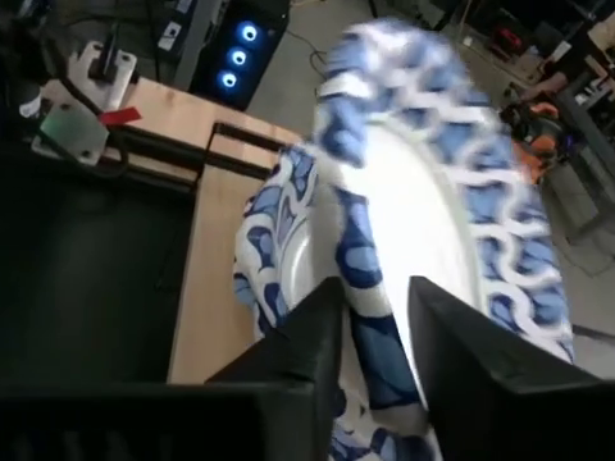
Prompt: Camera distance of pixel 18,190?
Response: approximately 34.4 centimetres

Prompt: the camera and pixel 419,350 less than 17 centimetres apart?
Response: yes

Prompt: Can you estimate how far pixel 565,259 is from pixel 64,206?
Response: approximately 289.2 centimetres

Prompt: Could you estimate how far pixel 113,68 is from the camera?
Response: approximately 38.8 centimetres

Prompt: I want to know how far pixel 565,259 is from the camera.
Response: approximately 254.8 centimetres

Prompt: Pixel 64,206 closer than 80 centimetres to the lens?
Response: yes

